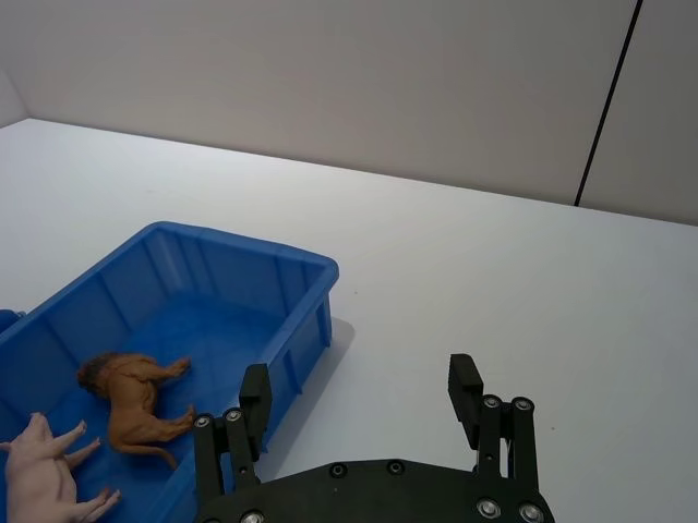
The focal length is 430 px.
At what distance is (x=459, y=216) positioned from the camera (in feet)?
1.547

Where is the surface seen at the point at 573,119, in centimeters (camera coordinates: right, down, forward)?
(22.7, -14.4, 42.8)

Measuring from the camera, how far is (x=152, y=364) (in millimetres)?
303

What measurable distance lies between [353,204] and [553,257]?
0.221 m

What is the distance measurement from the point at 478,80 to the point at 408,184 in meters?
0.142

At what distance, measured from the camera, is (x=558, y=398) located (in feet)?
0.962

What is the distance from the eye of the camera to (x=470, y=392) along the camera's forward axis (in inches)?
6.20

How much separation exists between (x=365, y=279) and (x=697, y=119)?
331 mm

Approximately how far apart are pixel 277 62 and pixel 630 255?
0.447 meters

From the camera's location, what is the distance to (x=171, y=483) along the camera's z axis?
19.4 centimetres

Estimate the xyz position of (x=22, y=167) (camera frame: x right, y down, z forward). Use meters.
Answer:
(-0.485, -0.142, 0.636)

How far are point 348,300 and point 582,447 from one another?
0.667 ft

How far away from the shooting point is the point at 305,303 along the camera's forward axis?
0.280 m

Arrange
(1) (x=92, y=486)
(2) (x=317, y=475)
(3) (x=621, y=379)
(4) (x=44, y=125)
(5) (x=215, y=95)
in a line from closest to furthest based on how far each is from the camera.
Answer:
1. (2) (x=317, y=475)
2. (1) (x=92, y=486)
3. (3) (x=621, y=379)
4. (5) (x=215, y=95)
5. (4) (x=44, y=125)

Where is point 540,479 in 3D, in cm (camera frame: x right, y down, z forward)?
(11.5, 13.0, 25.3)

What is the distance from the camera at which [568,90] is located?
41.5cm

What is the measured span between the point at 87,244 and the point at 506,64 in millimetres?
483

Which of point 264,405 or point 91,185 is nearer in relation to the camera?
point 264,405

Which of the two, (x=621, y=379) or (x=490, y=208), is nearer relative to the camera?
(x=621, y=379)

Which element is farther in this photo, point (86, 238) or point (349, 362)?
point (86, 238)

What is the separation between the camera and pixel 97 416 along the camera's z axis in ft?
0.980

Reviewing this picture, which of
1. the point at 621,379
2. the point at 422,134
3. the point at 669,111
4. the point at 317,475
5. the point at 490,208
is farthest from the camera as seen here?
the point at 422,134

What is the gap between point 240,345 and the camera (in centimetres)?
34.5
